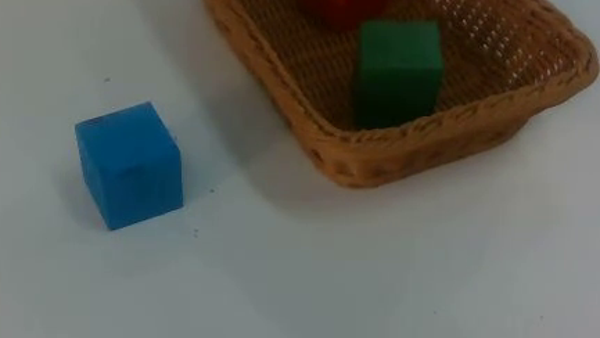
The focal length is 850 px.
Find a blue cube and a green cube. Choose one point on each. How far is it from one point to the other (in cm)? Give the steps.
Blue cube: pixel (132, 164), depth ~ 48.8 cm
Green cube: pixel (399, 74), depth ~ 52.1 cm
Offset across the image ~ 17.1 cm
Depth offset = 52.1 - 48.8 = 3.3 cm
Straight-line distance = sqrt(offset across the image**2 + depth offset**2) = sqrt(17.1**2 + 3.3**2) = 17.4 cm
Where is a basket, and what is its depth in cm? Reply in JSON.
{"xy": [516, 57], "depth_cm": 56.9}
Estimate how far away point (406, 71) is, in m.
0.52
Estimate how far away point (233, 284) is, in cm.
49.3
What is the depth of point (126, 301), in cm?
48.7
